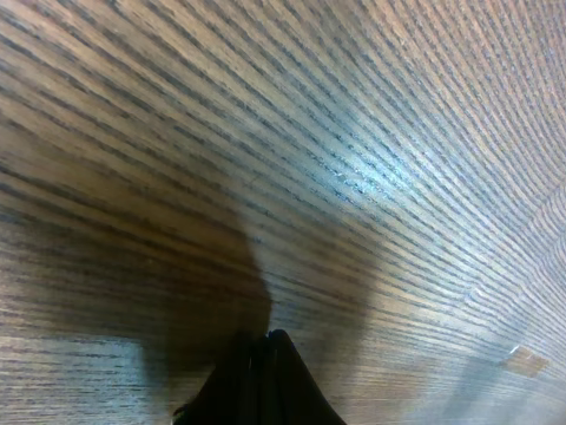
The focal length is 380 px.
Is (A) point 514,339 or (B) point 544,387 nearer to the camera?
(A) point 514,339

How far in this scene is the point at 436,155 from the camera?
9.7cm

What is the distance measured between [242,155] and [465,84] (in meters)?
0.056

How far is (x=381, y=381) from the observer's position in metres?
0.150

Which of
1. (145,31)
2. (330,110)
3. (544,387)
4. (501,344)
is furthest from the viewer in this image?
(544,387)

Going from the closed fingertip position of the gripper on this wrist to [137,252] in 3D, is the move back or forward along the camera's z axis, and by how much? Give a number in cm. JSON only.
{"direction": "back", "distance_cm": 2.7}

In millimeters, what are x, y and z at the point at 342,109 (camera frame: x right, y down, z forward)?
(11, -20, 75)

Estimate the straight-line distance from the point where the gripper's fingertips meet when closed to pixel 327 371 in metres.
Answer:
0.040

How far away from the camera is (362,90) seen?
75 millimetres

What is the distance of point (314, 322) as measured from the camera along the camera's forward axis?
0.107m

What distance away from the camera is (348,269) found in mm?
102

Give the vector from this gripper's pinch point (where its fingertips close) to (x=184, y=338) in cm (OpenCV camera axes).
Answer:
(-1.6, -0.6, -1.0)

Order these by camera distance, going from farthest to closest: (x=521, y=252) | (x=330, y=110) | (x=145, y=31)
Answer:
(x=521, y=252) > (x=330, y=110) > (x=145, y=31)

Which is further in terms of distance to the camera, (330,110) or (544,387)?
(544,387)

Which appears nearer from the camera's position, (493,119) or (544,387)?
(493,119)

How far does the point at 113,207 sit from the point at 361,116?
5.0 centimetres

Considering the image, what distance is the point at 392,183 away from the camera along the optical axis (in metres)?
0.093

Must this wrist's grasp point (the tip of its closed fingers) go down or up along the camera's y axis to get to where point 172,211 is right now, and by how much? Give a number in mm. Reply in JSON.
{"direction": "up", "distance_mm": 34}

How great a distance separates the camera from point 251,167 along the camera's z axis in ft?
0.234

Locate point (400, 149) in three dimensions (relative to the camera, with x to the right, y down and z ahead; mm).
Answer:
(27, -14, 89)

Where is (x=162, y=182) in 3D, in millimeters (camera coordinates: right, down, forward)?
(-21, -5, 64)

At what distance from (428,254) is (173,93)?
3.60 inches

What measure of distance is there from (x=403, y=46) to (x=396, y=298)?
77 millimetres

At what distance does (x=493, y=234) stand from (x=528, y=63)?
0.059 metres

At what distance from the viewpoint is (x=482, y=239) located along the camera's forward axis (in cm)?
13.1

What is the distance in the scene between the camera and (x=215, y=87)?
60 mm

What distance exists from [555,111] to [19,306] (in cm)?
14.1
